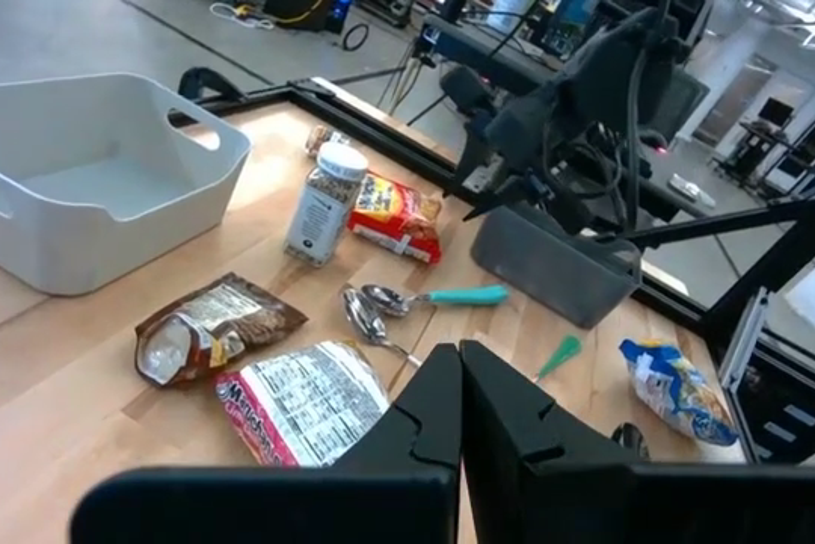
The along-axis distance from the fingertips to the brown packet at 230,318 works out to 9.0 inches.
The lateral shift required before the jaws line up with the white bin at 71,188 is 11.6 inches left.
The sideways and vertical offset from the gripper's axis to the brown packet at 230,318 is 5.6 inches left and 3.7 inches down.
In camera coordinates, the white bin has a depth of 15.9 inches.
